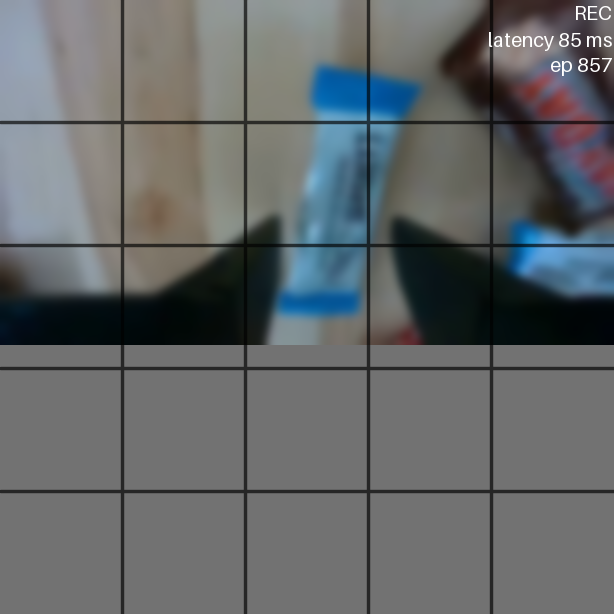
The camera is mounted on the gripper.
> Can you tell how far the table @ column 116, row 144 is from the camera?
0.102 m.
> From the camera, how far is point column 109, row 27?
0.091 m.
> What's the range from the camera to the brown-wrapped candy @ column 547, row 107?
0.092 m.
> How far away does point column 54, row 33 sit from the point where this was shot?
0.090 m.
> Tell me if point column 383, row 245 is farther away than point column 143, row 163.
Yes.
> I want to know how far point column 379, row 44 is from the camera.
0.101 m.
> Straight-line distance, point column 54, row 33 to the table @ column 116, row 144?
0.035 m.
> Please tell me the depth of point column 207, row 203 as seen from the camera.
0.113 m.
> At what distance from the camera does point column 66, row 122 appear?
0.098 m.
